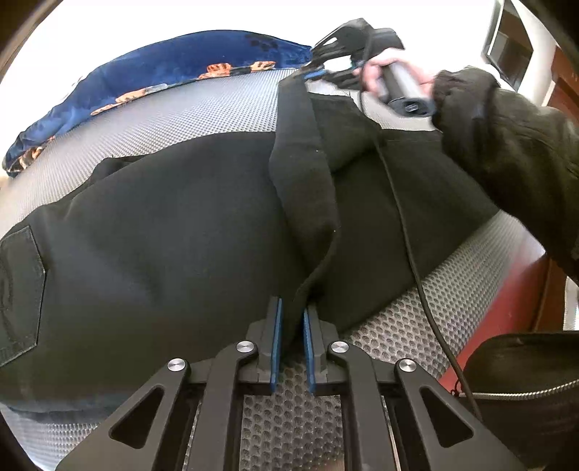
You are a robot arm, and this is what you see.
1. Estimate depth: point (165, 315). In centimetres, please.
approximately 10.5 cm
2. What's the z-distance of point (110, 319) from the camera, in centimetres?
approximately 9.7 cm
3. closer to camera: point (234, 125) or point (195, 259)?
point (195, 259)
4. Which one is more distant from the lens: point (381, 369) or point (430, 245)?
point (430, 245)
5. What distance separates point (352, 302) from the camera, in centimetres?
approximately 12.2 cm
